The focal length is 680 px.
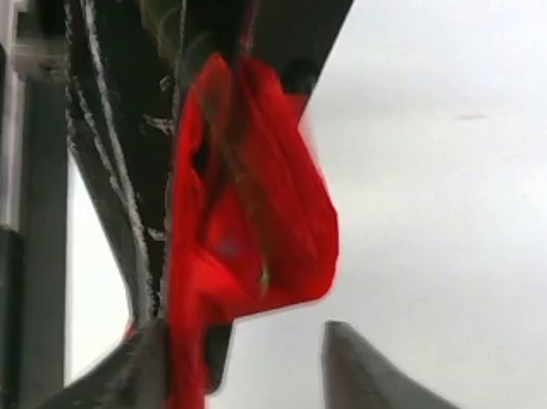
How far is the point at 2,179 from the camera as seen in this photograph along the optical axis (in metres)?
0.50

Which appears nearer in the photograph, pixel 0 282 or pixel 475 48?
pixel 0 282

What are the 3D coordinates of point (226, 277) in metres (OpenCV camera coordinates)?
(-0.009, 0.014, 0.130)

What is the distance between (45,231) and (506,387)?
13.68 inches

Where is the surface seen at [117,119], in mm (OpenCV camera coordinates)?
(-32, -17, 140)

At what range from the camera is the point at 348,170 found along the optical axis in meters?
0.52

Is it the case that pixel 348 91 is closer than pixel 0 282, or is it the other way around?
pixel 0 282

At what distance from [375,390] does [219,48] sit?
0.07 metres

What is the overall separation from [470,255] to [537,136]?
119 mm

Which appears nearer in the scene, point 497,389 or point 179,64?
point 179,64

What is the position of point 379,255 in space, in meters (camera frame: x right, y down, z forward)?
(0.077, 0.038, 0.496)

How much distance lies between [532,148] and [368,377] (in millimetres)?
476

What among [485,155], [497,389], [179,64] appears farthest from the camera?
[485,155]

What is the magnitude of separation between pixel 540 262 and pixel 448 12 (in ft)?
0.75

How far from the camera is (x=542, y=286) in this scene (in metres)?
0.49

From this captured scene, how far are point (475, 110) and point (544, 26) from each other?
10.8 centimetres

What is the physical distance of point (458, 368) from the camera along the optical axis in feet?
1.52

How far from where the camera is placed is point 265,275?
0.13m

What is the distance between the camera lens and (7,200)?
0.49 metres

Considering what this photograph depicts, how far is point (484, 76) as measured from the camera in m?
0.56

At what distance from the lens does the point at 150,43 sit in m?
0.13

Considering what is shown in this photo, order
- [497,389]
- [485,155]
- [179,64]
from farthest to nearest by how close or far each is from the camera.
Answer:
[485,155] > [497,389] > [179,64]

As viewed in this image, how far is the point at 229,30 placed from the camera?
0.13 m
